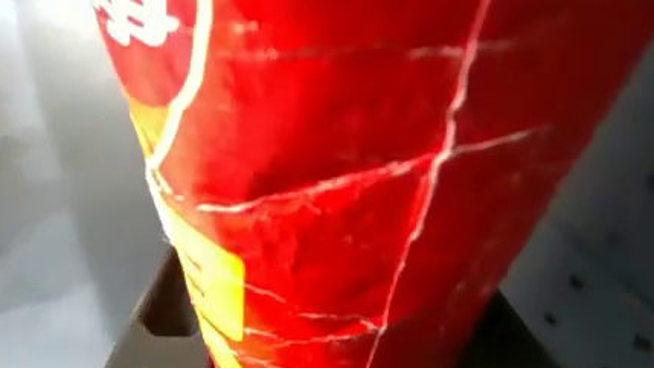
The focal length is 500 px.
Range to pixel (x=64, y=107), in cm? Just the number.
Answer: 33.1
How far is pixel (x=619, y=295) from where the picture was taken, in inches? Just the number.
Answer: 6.9
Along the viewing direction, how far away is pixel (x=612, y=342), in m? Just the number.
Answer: 0.182
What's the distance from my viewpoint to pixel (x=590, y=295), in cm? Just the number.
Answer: 18.4
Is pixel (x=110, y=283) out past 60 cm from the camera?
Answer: no
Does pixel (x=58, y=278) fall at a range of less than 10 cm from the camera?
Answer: no
